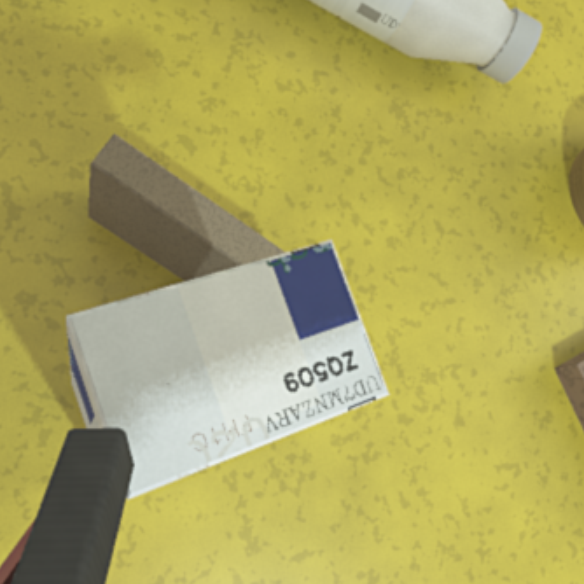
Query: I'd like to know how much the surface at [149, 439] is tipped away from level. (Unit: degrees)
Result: 0
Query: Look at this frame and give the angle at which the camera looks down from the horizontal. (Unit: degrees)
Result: 67
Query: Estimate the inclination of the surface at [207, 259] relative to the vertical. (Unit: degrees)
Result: 0
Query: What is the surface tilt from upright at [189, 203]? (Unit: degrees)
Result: 90
